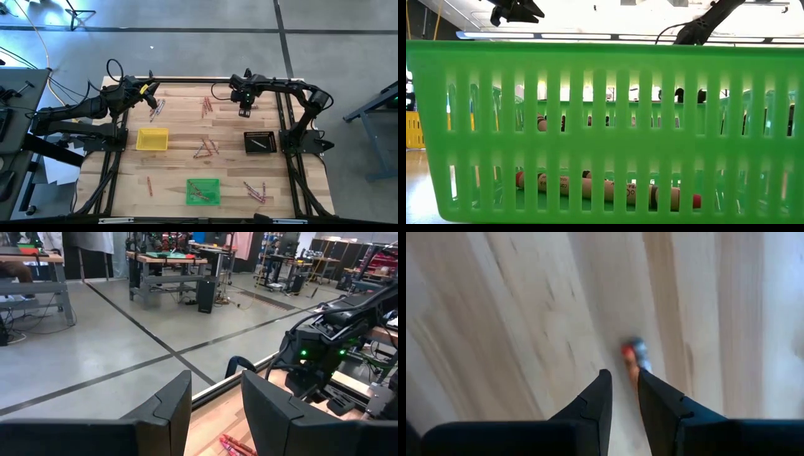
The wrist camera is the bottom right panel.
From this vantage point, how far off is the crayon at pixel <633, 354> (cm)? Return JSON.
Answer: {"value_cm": 14.4}
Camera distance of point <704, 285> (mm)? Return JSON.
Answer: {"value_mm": 135}
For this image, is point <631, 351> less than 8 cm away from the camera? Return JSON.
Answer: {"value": false}
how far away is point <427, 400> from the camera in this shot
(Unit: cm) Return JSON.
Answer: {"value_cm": 14.9}
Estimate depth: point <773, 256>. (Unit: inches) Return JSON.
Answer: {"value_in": 5.2}
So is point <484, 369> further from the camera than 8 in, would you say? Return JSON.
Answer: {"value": false}
